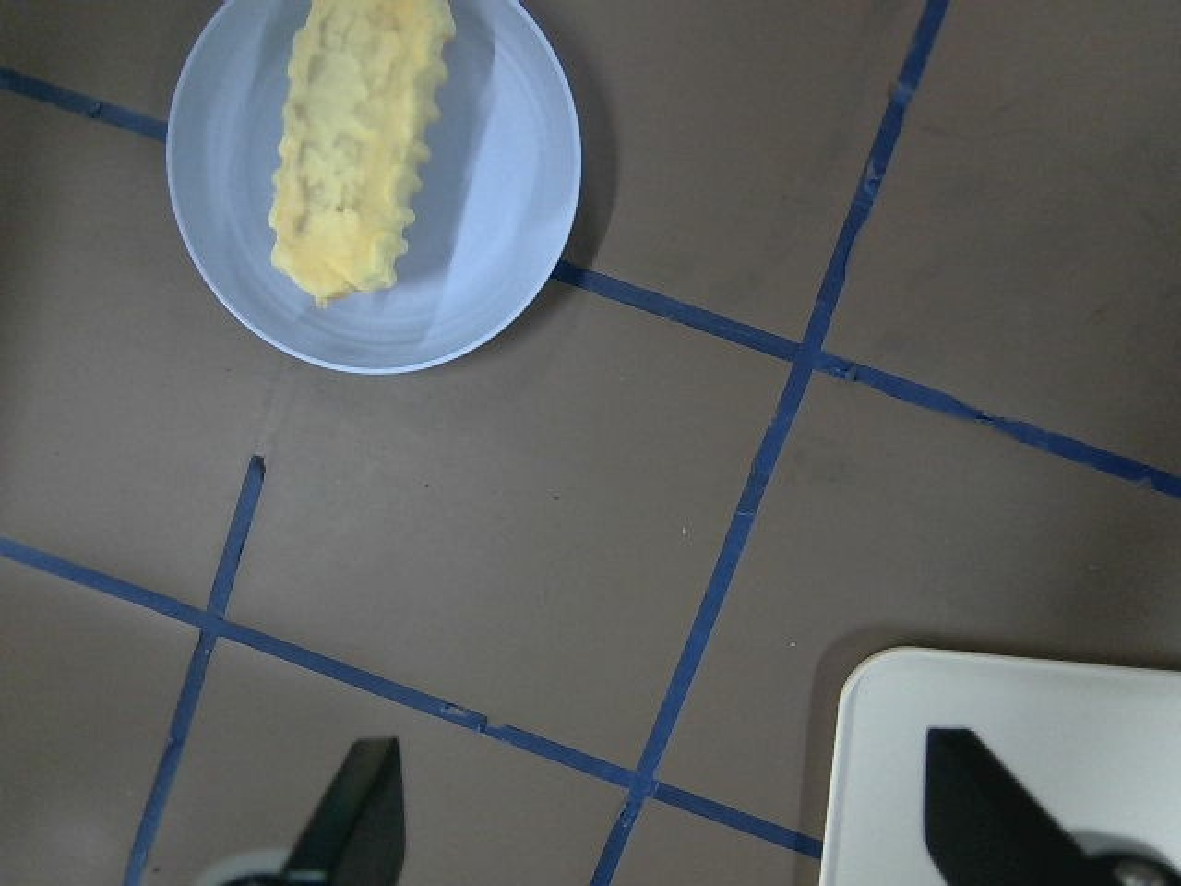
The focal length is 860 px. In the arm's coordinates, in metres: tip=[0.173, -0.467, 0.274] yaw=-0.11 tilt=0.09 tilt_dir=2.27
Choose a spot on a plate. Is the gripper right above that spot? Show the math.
Plate: pixel (497, 183)
Where the gripper would land: (657, 530)
Error right in the picture: about -0.076 m
Error up in the picture: about 0.174 m
Picture right, in the arm's axes = (cos(yaw), sin(yaw)) = (cos(-0.11), sin(-0.11)) = (0.994, -0.110)
Picture up, in the arm's axes = (-sin(yaw), cos(yaw)) = (0.110, 0.994)
Move = error right * picture right + error up * picture up = -0.076 * (0.994, -0.110) + 0.174 * (0.110, 0.994) = (-0.056, 0.181) m
Target = tip + move = (0.173, -0.467) + (-0.056, 0.181) = (0.117, -0.286) m
Length of the move = sqrt((-0.056)^2 + 0.181^2) = 0.189 m
Lined up (within 0.02 m)? 0.189 >= 0.02, so no
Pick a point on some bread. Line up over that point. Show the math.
Bread: pixel (360, 137)
Where the gripper would land: (657, 530)
Error right in the picture: about -0.128 m
Error up in the picture: about 0.184 m
Picture right, in the arm's axes = (cos(yaw), sin(yaw)) = (cos(-0.11), sin(-0.11)) = (0.994, -0.110)
Picture up, in the arm's axes = (-sin(yaw), cos(yaw)) = (0.110, 0.994)
Move = error right * picture right + error up * picture up = -0.128 * (0.994, -0.110) + 0.184 * (0.110, 0.994) = (-0.107, 0.197) m
Target = tip + move = (0.173, -0.467) + (-0.107, 0.197) = (0.066, -0.270) m
Length of the move = sqrt((-0.107)^2 + 0.197^2) = 0.224 m
Lined up already (within 0.02 m)? 0.224 >= 0.02, so no
